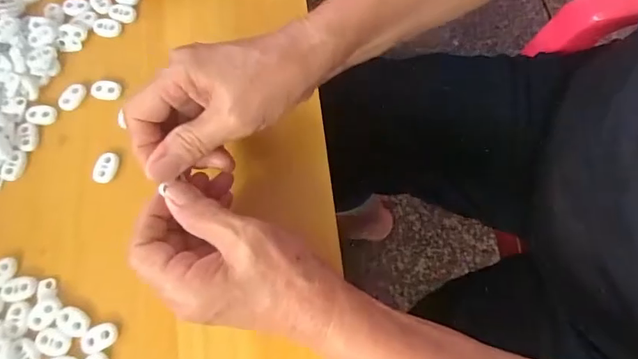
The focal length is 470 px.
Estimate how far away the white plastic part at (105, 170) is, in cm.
34.2
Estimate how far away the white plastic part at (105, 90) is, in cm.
36.4
